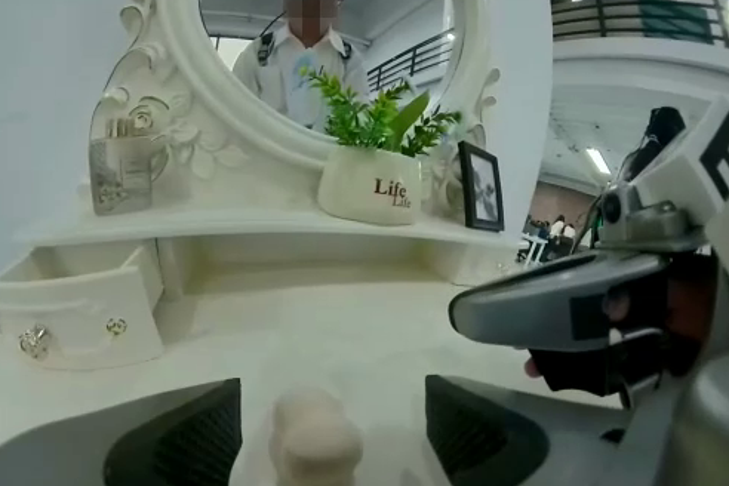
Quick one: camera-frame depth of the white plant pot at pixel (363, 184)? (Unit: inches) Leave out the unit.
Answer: 8.6
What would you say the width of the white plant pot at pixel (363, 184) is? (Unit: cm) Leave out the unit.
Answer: 7.6
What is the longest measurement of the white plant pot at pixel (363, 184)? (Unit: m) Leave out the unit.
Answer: 0.117
